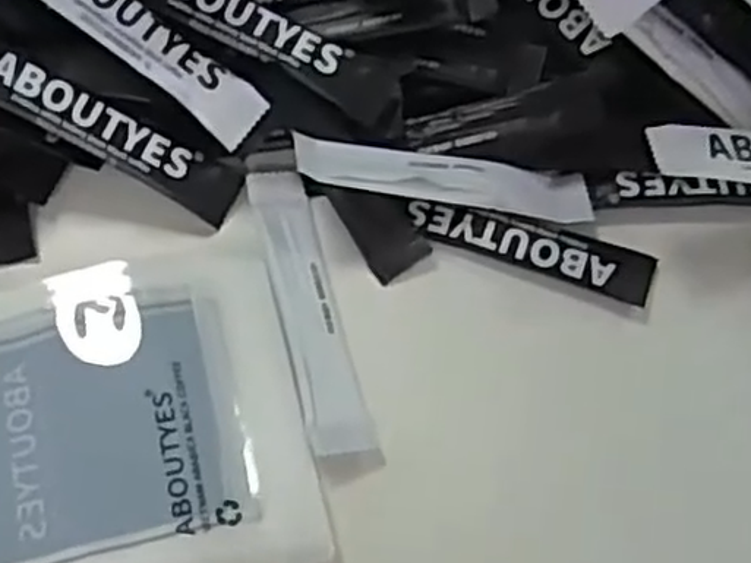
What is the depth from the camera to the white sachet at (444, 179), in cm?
37.4
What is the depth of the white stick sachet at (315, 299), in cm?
36.8
